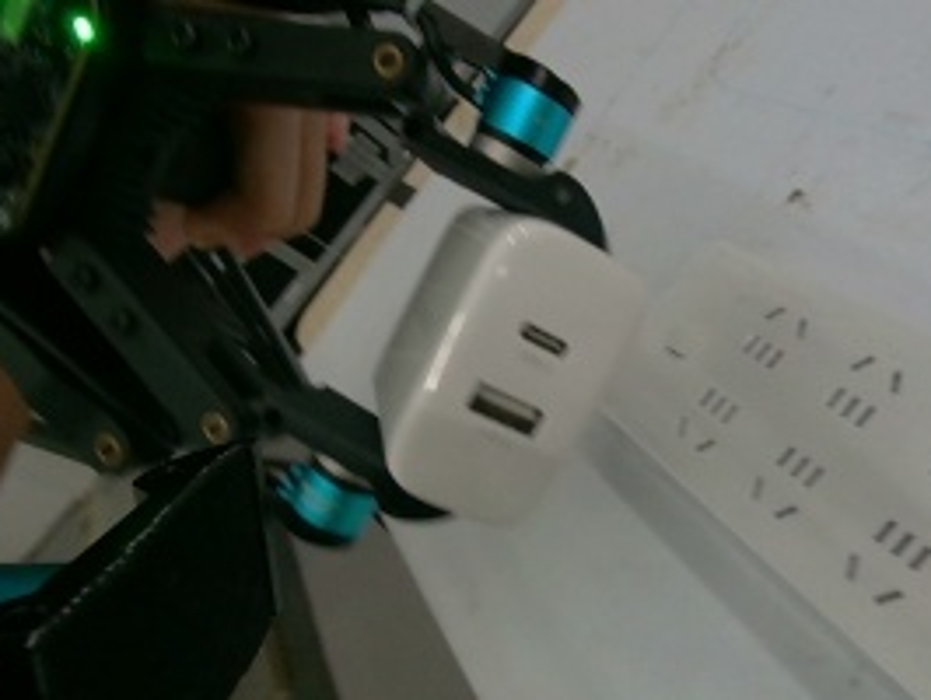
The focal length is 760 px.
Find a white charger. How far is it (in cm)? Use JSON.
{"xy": [516, 327], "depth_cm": 12.0}
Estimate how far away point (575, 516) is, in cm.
33.7
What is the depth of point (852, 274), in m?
0.300
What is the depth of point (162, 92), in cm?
13.8
